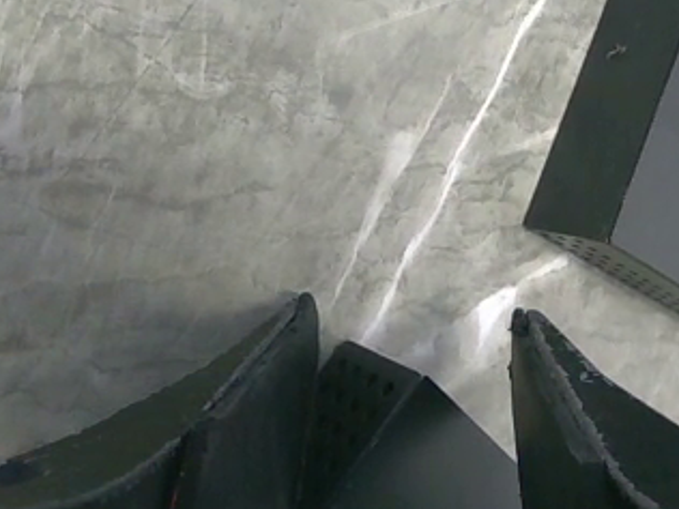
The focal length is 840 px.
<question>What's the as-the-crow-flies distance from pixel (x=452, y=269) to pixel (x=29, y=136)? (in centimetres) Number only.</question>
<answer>8.4</answer>
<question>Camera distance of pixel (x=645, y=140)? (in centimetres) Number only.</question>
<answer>16.1</answer>
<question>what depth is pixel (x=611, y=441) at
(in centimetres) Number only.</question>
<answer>8.4</answer>
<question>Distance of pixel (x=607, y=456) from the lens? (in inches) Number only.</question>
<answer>3.1</answer>
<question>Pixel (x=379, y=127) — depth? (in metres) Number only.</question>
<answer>0.158</answer>
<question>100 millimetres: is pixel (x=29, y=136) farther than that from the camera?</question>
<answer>yes</answer>
